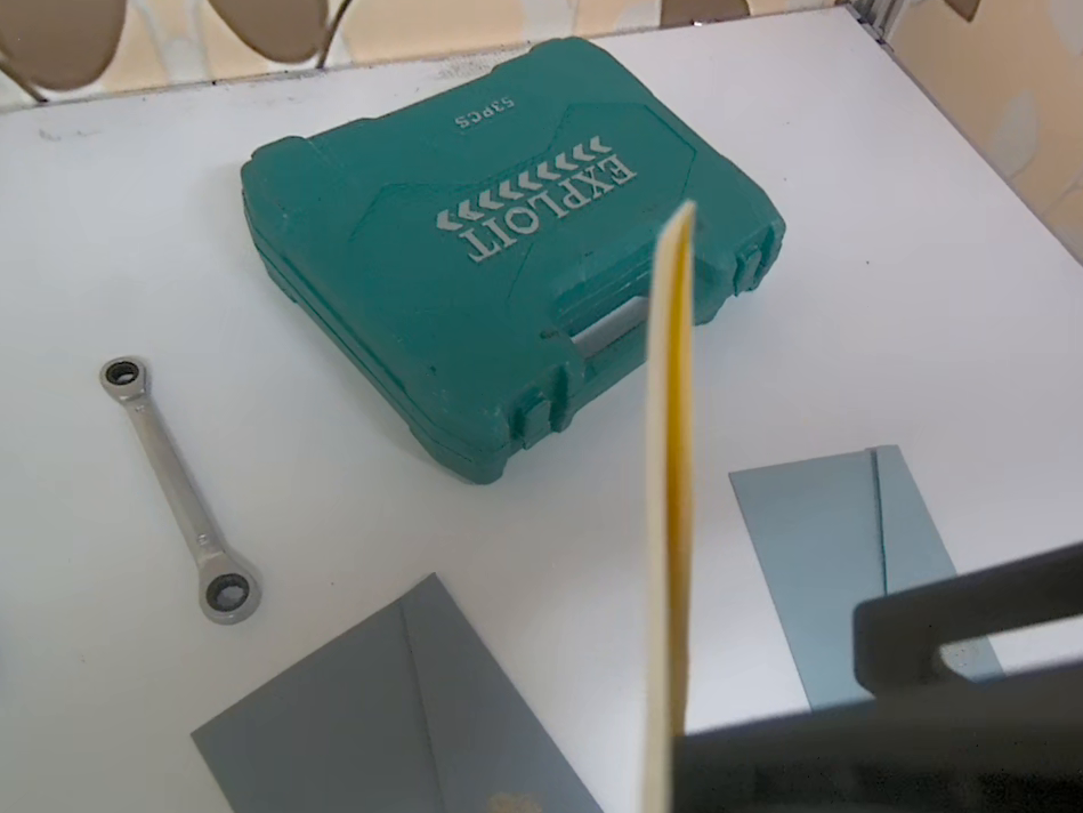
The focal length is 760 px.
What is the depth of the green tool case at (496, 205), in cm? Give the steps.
Real size ≈ 18.3 cm
Opposite edges: (420, 103), (622, 375)
Size in the image = sqrt((622 - 420)^2 + (375 - 103)^2) = 339 px
Distance = focal length * real size / size in the image = 760 * 18.3 / 339 = 41.0 cm
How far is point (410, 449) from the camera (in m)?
0.380
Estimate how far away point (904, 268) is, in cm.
53.5
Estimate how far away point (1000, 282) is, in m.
0.552
